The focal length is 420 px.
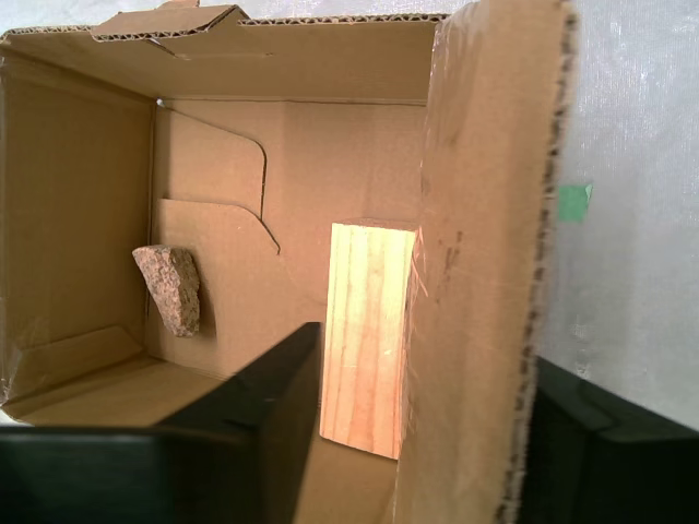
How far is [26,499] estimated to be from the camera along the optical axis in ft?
0.120

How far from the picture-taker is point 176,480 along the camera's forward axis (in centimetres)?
3.6

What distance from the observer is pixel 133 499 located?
3.7 centimetres

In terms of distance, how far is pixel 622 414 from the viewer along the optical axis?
62 millimetres

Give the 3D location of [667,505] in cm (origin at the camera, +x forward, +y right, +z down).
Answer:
(4.6, 3.3, 2.6)

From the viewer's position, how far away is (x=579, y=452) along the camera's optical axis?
6.0 cm

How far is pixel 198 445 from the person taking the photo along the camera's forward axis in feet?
0.131

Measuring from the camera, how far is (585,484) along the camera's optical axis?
0.193 ft

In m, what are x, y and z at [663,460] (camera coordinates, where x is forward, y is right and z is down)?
(0.046, 0.033, 0.021)

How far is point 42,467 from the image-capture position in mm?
35

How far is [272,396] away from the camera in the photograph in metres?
0.066
